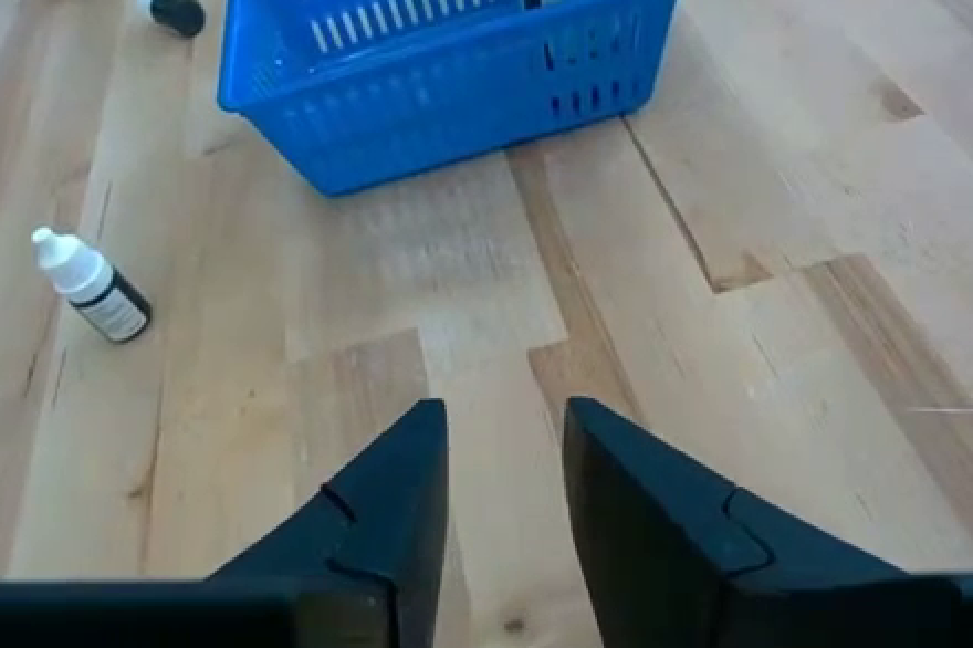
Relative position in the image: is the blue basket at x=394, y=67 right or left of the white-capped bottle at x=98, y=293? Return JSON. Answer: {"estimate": "right"}
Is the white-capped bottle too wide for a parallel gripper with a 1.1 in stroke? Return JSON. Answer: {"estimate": false}
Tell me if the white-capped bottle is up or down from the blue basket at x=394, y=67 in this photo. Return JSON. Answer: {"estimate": "down"}
